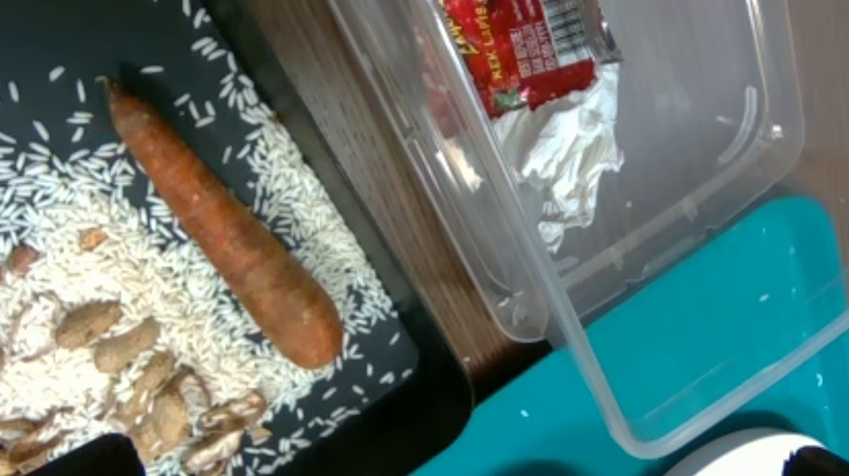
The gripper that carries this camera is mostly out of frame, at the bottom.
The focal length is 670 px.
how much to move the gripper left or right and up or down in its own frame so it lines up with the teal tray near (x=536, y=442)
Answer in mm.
To line the gripper up with the teal tray near (x=536, y=442) in its own frame, it should move 39 millimeters right and 183 millimeters down.

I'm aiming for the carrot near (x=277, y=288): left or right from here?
To line up with the carrot near (x=277, y=288), the gripper must shift left.

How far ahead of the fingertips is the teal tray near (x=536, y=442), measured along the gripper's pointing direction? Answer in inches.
Along the gripper's pointing direction, the teal tray near (x=536, y=442) lies ahead of the fingertips by 7.9 inches.

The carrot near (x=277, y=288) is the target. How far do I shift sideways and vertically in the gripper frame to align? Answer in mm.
The sideways and vertical offset from the gripper's axis to the carrot near (x=277, y=288) is 68 millimeters left and 52 millimeters down.

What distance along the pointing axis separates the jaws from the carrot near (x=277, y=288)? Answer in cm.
In the gripper's forward direction, the gap from the tips to the carrot near (x=277, y=288) measures 14.0 centimeters.

